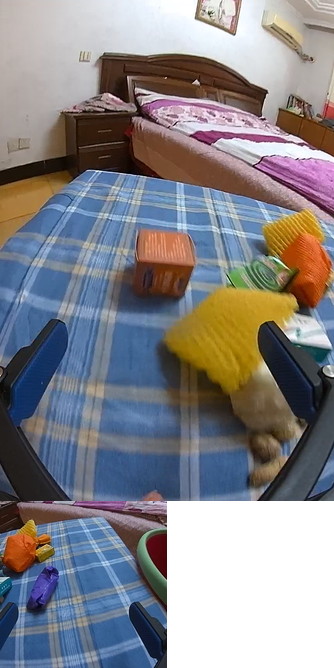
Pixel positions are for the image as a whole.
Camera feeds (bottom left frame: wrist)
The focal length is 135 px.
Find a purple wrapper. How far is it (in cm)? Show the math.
Position in the image: (44, 588)
Opposite edges: (34, 584), (52, 594)
Size in pixels = √((52 − 34)² + (594 − 584)²) = 21 px
Real size ≈ 3.1 cm
Distance = focal length × real size ÷ size in pixels = 135 × 3.1 ÷ 21 = 19.9 cm
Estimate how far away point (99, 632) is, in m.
0.146
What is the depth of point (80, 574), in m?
0.231
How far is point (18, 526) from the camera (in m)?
1.674
